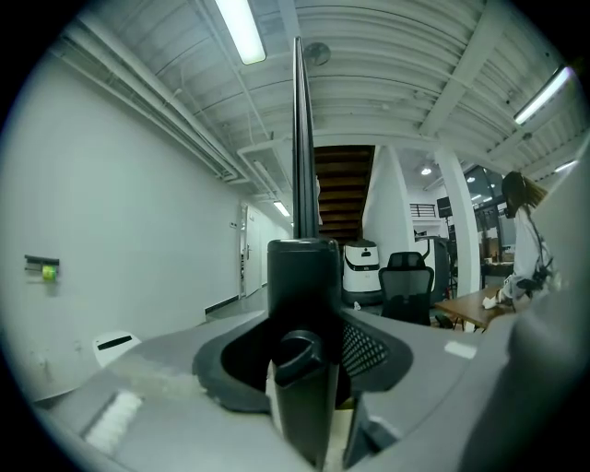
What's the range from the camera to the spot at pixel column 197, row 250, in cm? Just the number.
171.4
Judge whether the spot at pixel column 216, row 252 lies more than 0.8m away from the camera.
yes
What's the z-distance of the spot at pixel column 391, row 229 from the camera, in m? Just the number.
1.739
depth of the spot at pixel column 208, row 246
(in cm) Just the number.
194.4
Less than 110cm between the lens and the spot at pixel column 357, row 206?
no
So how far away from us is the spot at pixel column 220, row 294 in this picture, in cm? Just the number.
208.1
